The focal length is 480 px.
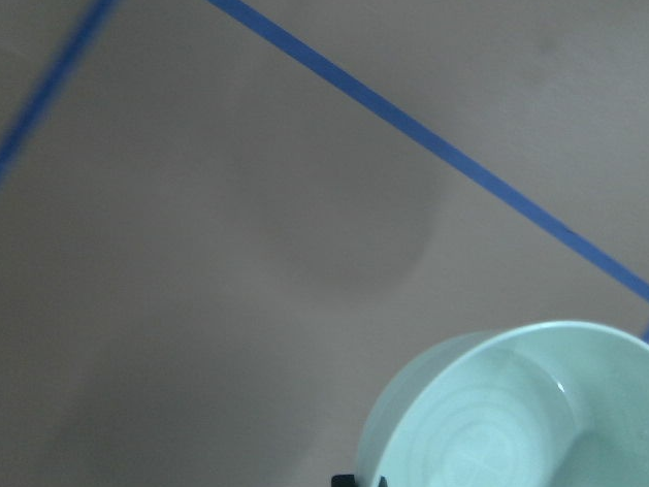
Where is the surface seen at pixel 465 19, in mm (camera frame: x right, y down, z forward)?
(81, -129, 276)

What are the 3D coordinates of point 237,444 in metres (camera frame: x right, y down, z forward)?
(-0.052, 0.120, 0.286)

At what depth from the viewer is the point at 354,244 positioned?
0.28 m

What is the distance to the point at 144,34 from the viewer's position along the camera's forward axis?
252 mm

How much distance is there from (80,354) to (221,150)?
0.14m

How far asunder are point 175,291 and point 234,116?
103mm

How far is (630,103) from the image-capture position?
0.30 meters

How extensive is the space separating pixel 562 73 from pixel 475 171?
0.08m

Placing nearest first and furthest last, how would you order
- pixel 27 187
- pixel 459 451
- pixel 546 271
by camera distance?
1. pixel 459 451
2. pixel 27 187
3. pixel 546 271

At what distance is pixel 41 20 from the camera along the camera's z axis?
0.24m

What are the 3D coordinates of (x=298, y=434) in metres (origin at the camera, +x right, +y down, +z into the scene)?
(-0.016, 0.117, 0.291)

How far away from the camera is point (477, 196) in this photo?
29.0cm

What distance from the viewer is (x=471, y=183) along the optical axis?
28.8 centimetres

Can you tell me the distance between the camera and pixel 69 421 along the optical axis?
0.27 meters

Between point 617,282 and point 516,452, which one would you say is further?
point 617,282

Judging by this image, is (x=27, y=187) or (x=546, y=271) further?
(x=546, y=271)

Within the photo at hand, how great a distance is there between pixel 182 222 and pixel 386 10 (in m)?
0.16

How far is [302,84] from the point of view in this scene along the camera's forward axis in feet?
0.88

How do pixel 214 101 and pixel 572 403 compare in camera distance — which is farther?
pixel 214 101

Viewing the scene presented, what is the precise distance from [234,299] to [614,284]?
0.800 feet

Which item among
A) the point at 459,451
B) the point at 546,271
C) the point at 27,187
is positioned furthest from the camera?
the point at 546,271

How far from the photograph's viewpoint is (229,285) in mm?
274

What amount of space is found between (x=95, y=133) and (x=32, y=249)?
0.231ft
